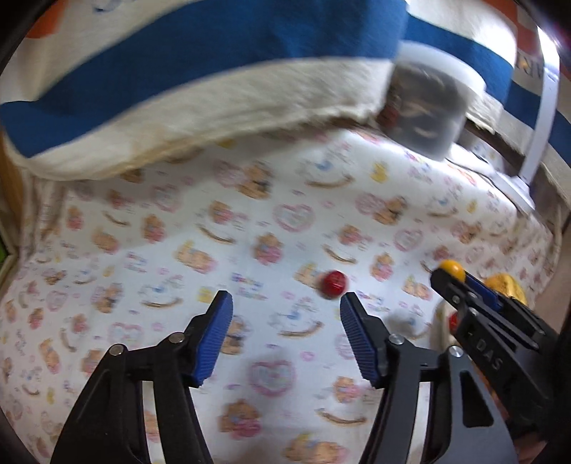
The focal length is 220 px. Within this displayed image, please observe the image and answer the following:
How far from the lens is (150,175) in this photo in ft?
0.60

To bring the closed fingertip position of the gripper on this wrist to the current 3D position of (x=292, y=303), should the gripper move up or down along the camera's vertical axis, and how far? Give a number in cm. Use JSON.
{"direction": "down", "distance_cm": 2.7}

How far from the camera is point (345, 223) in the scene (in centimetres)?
21.2

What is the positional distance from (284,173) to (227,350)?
0.508 ft

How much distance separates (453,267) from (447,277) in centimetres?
1.3

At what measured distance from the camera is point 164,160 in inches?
6.82

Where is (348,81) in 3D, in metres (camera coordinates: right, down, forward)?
(0.043, -0.104, 0.114)

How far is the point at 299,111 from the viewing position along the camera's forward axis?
12.5cm

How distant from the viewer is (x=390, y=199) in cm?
18.7

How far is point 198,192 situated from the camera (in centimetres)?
19.5

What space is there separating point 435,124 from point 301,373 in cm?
25.1

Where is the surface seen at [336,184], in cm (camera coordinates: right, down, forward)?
(4.5, -4.7, 18.2)

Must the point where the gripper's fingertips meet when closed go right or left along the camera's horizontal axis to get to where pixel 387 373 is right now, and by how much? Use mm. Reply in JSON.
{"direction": "right", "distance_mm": 35}

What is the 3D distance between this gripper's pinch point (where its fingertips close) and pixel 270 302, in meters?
0.07

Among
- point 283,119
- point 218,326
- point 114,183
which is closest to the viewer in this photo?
point 218,326

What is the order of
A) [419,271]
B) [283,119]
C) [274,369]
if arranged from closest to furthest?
[283,119] < [274,369] < [419,271]

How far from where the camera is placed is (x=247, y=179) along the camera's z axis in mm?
186

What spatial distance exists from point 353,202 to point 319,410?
0.18m

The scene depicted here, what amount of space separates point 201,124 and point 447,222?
0.837 ft

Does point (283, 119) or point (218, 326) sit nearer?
point (218, 326)

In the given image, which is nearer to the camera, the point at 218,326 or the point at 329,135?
the point at 218,326

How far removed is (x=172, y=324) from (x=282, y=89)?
0.20 meters

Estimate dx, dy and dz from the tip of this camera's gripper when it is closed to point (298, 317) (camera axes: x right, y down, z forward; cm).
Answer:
(1.3, 3.8, 6.0)

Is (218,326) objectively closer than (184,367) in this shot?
No

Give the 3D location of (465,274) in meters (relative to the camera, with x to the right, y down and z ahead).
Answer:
(0.155, 0.031, 0.138)

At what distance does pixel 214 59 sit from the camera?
0.10 meters

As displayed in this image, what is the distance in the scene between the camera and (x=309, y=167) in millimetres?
173
